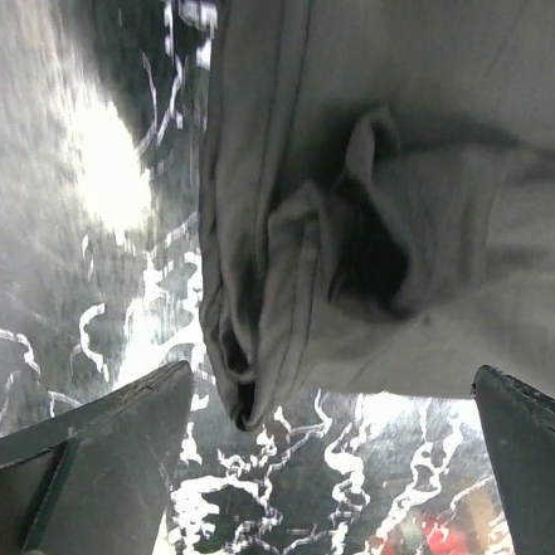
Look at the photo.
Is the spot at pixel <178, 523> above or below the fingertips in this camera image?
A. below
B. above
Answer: A.
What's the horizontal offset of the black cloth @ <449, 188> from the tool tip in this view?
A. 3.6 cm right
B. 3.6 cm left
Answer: A.
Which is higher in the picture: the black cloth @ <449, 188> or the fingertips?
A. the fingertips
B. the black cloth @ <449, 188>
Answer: B.
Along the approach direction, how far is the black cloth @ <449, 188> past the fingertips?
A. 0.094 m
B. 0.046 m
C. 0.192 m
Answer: B.
